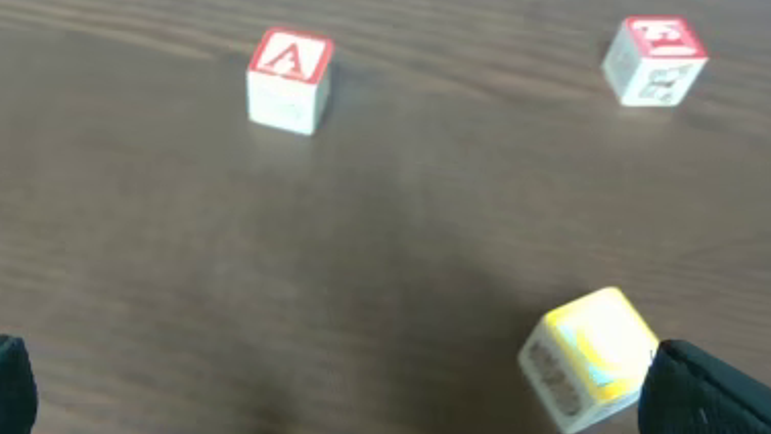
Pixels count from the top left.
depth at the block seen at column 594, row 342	20.2 centimeters.
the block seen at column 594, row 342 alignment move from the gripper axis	8.1 centimeters right / 7.2 centimeters down.
